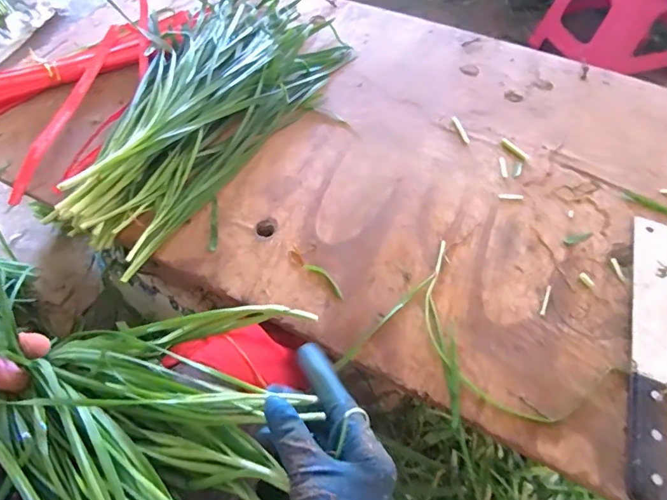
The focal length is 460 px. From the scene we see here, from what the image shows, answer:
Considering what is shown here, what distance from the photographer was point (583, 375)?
1.399ft

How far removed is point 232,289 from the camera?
442mm

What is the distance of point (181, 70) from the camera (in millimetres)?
520

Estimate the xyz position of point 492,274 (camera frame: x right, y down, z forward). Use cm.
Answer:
(15.0, 2.1, 47.1)

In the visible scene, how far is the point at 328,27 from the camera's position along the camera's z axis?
2.133 ft

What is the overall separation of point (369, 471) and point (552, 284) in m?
0.268

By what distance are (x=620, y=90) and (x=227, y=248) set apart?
550 mm

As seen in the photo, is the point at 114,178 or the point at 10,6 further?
the point at 10,6

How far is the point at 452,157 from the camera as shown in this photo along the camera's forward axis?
54.3 centimetres

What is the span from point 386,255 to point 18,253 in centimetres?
84.5

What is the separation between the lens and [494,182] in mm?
529

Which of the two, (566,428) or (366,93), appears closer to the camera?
(566,428)

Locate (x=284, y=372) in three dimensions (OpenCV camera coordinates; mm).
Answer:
(-47, 108, 417)

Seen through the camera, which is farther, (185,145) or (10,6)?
(10,6)

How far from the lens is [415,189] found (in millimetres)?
517

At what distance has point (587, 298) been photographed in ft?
1.521

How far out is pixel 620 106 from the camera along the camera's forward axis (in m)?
0.611

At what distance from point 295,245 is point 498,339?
0.203 meters

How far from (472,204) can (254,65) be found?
31.1cm

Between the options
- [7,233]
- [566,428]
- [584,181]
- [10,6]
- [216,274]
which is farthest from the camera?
[10,6]

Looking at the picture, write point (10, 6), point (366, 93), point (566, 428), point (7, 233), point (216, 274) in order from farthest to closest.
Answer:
point (10, 6)
point (7, 233)
point (366, 93)
point (216, 274)
point (566, 428)

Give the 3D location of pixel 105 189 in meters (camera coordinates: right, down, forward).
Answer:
(-0.229, -0.060, 0.435)

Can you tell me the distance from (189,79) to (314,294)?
0.296 metres
